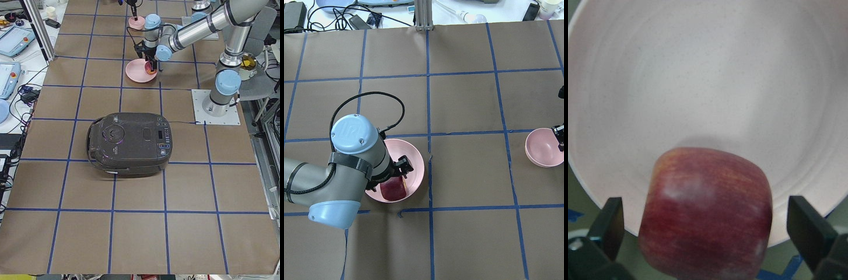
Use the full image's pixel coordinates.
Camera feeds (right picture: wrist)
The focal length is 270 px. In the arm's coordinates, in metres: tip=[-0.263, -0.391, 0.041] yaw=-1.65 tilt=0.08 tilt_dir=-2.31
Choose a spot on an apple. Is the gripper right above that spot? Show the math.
Apple: at (706, 210)
Spot straight below the gripper: (704, 205)
Offset right in the picture ≈ -0.002 m
Offset up in the picture ≈ 0.012 m
Picture right, in the arm's axes = (cos(yaw), sin(yaw)) = (cos(-1.65), sin(-1.65)) = (-0.079, -0.997)
Picture up, in the arm's axes = (-sin(yaw), cos(yaw)) = (0.997, -0.079)
Move = offset right × picture right + offset up × picture up = -0.002 × (-0.079, -0.997) + 0.012 × (0.997, -0.079) = (0.012, 0.001) m
Target = tip + move = (-0.263, -0.391) + (0.012, 0.001) = (-0.251, -0.390) m
Length of the move = √(0.012² + 0.001²) = 0.012 m
Lined up (within 0.02 m)? 0.012 < 0.02, so yes
